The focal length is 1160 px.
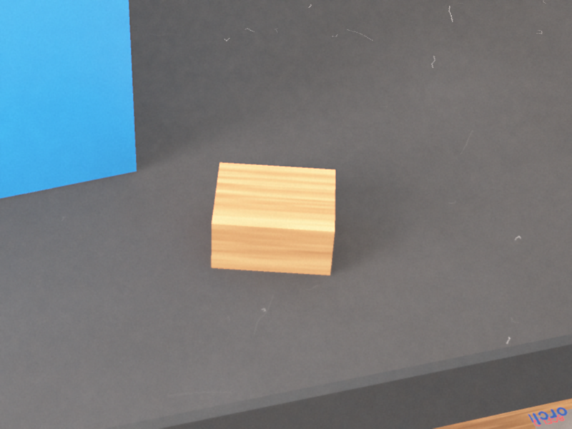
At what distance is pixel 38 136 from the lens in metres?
0.350

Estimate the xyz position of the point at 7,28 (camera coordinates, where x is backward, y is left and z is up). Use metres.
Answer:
(-0.323, 0.078, 0.052)

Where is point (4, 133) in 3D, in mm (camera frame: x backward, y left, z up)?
(-345, 84, 24)

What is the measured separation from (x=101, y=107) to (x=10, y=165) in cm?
3.3

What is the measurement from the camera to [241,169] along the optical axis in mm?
349

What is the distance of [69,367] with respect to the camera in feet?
1.016

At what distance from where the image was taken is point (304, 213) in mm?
335

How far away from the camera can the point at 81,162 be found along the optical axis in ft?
1.189

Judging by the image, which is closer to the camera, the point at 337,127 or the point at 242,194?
the point at 242,194

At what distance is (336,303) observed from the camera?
1.092 ft

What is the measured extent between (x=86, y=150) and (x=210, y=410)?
0.101 meters

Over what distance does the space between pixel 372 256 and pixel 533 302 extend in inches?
1.94

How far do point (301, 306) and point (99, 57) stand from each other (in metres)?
0.094

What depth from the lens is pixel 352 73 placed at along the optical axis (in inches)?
16.60

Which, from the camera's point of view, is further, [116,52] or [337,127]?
[337,127]

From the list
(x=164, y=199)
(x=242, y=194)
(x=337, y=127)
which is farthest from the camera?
(x=337, y=127)

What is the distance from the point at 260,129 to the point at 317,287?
7.8cm

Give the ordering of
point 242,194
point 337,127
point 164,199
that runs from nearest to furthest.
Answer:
point 242,194, point 164,199, point 337,127

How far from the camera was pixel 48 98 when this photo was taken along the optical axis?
343mm

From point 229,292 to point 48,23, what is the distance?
0.092 meters

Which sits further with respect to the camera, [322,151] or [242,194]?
[322,151]

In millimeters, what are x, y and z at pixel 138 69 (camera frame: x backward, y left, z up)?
(-417, 53, 52)

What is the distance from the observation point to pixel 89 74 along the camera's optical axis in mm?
343
